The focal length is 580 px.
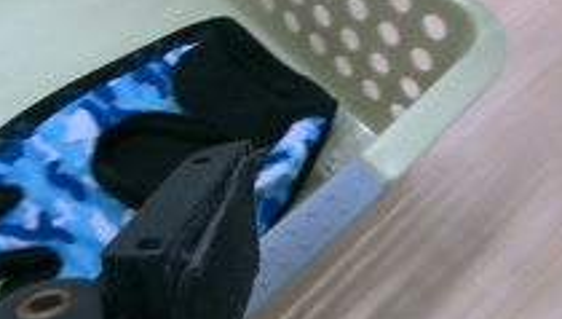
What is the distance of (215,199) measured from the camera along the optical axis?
0.266 ft

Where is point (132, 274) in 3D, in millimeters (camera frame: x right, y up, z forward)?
(-16, -12, 68)

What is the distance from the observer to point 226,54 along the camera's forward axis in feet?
0.733

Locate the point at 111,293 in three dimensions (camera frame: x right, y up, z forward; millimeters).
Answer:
(-18, -15, 69)

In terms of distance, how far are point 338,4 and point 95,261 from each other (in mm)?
116

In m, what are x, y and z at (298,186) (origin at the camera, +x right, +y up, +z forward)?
(0.006, -0.009, 0.194)

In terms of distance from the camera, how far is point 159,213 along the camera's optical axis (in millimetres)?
77

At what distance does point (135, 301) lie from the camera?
0.068m

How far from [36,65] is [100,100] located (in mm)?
53

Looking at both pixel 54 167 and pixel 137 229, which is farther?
pixel 54 167

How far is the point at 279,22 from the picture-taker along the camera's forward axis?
24.6 centimetres

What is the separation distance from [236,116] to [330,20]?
2.02 inches

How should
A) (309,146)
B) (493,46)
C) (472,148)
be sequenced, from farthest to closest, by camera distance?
(472,148), (309,146), (493,46)

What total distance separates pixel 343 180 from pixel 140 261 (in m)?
0.073

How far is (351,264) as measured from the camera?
212 mm

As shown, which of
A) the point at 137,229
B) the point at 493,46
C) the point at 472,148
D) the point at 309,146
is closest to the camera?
the point at 137,229

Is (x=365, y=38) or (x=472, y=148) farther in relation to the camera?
(x=472, y=148)

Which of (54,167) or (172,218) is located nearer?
(172,218)

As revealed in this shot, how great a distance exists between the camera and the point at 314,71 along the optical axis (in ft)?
0.806

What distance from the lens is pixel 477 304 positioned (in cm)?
20.5

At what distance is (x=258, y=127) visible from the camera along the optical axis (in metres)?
0.202

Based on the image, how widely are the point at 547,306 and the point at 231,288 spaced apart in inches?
6.49
